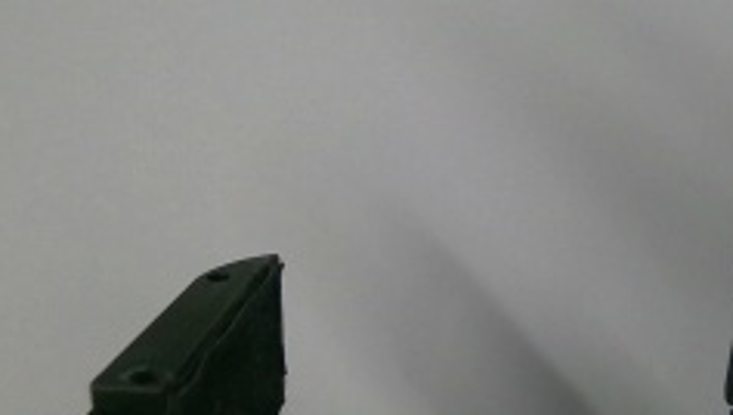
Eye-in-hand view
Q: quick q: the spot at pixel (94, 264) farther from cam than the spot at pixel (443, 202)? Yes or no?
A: yes
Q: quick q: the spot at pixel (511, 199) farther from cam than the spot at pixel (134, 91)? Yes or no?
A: no
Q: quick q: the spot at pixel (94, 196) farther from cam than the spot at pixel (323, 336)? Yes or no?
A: yes
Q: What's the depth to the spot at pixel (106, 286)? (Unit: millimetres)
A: 171 mm
